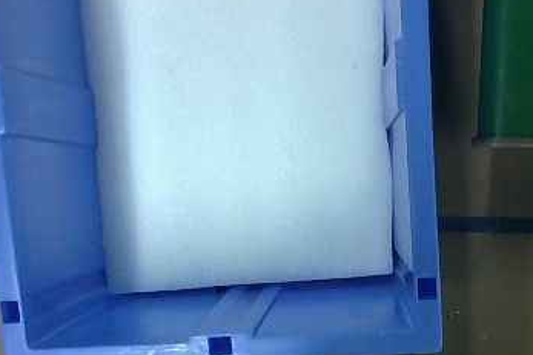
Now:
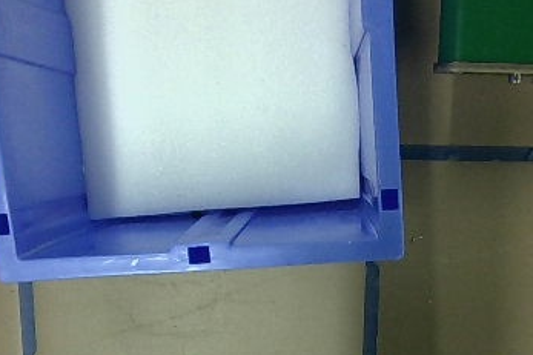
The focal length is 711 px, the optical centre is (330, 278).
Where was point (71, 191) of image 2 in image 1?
[89, 267]
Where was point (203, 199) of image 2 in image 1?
[227, 274]
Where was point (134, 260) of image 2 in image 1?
[150, 351]
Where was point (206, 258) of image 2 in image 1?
[228, 350]
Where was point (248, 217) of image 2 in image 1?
[273, 294]
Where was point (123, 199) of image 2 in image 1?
[144, 273]
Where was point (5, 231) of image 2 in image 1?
[15, 319]
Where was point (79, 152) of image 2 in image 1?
[99, 226]
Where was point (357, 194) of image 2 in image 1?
[389, 270]
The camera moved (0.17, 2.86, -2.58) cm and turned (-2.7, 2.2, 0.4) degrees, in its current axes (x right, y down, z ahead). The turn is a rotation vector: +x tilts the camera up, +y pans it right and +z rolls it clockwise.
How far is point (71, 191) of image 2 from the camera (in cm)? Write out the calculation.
In image 1: (89, 267)
Lens distortion: small
With the camera's turn undone = (89, 267) rotated by (2.7, -2.2, -0.4) degrees = (57, 235)
Disparity in y = 235 − 191 = 44 px
Pixels from centre = 235 − 278 = -43 px
Depth = (focal length × move down − pixels from centre × move ahead) / disparity = (711 × 2.86 − (-43) × (-2.58)) / 44 = (2033.46 − 110.94) / 44 = 1922.52 / 44 = 43.7 cm
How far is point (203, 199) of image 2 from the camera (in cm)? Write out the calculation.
In image 1: (227, 274)
Lens distortion: small
With the camera's turn undone = (227, 274) rotated by (2.7, -2.2, -0.4) degrees = (199, 241)
Disparity in y = 241 − 199 = 42 px
Pixels from centre = 241 − 278 = -37 px
Depth = (focal length × move down − pixels from centre × move ahead) / disparity = (711 × 2.86 − (-37) × (-2.58)) / 42 = (2033.46 − 95.46) / 42 = 1938 / 42 = 46.1 cm
